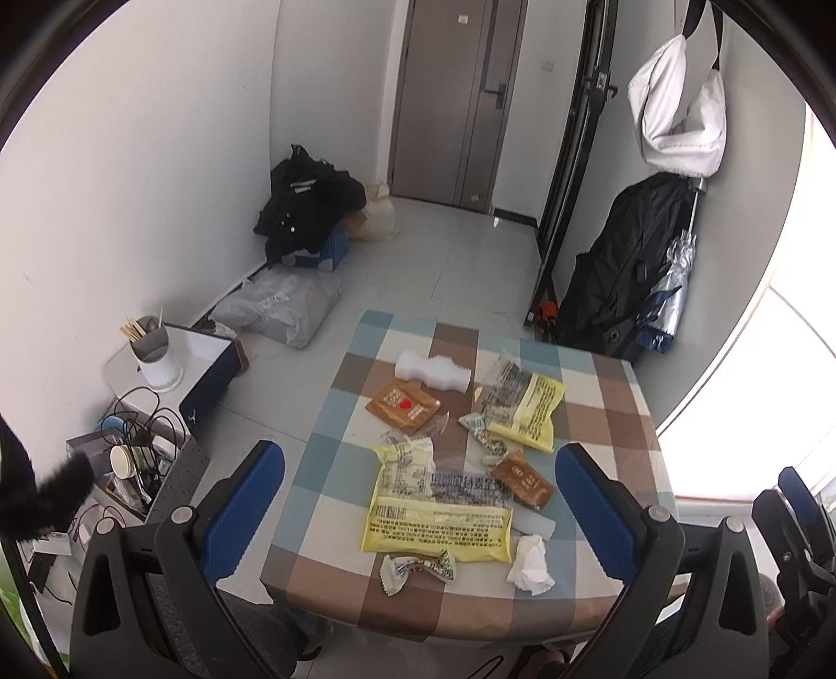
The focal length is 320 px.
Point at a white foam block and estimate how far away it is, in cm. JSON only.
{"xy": [434, 374], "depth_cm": 37.9}
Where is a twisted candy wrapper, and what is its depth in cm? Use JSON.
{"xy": [399, 573], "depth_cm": 21.5}
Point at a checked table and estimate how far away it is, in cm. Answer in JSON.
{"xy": [617, 418], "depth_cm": 37.7}
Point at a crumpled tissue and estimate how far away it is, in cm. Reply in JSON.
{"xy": [531, 567], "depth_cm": 22.2}
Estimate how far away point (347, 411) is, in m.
0.35
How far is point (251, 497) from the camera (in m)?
0.08
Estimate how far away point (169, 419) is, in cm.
56.6
